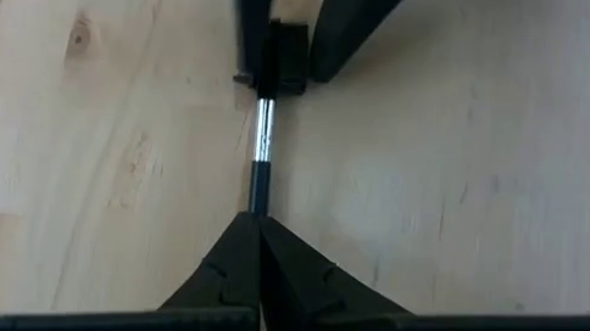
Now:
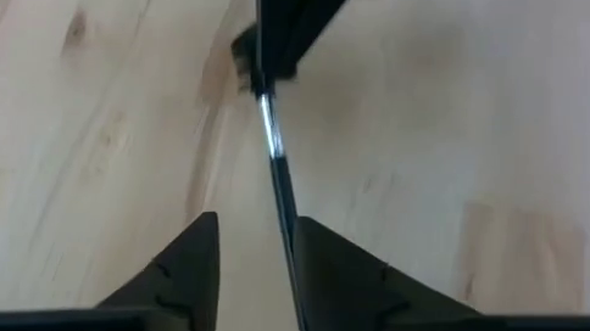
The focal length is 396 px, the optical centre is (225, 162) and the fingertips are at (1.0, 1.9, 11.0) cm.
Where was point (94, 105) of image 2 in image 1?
[110, 126]
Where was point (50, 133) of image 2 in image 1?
[62, 165]
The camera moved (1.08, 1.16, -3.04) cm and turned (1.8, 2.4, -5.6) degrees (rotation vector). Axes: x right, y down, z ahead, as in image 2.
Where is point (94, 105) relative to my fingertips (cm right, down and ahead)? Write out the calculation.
Match in image 1: (110, 126)
Lens distortion: small
Corrected for the turn = (110, 126) rotated by (-1.8, -2.4, 5.6) degrees = (96, 126)
Disparity in y = 126 - 105 = 21 px
Pixels from centre = 126 - 162 = -36 px
Depth = (focal length × move down - pixels from centre × move ahead) / disparity = (396 × 1.16 - (-36) × (-3.04)) / 21 = (459.36 - 109.44) / 21 = 349.92 / 21 = 16.7 cm
Right of the camera = (x - centre x) × depth / focal length = (94 - 225) × 16.7 / 396 = -5.5 cm
Down from the camera = (y - centre y) × depth / focal length = (105 - 162) × 16.7 / 396 = -2.4 cm
From the fingertips = (right, down, depth) - fingertips = (-5.5, -2.4, 16.7) - (1.0, 1.9, 11.0) = (-6.5, -4.3, 5.7) cm
Between the fingers? no
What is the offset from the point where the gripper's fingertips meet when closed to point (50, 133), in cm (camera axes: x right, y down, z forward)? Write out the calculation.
Match in image 1: (62, 165)
Lens distortion: small
Corrected for the turn = (62, 165) rotated by (-1.8, -2.4, 5.6) degrees = (42, 161)
Disparity in y = 161 - 133 = 28 px
Pixels from centre = 161 - 162 = -1 px
Depth = (focal length × move down - pixels from centre × move ahead) / disparity = (396 × 1.16 - (-1) × (-3.04)) / 28 = (459.36 - 3.04) / 28 = 456.32 / 28 = 16.3 cm
Right of the camera = (x - centre x) × depth / focal length = (50 - 225) × 16.3 / 396 = -7.2 cm
Down from the camera = (y - centre y) × depth / focal length = (133 - 162) × 16.3 / 396 = -1.2 cm
From the fingertips = (right, down, depth) - fingertips = (-7.2, -1.2, 16.3) - (1.0, 1.9, 11.0) = (-8.2, -3.1, 5.3) cm
Between the fingers? no
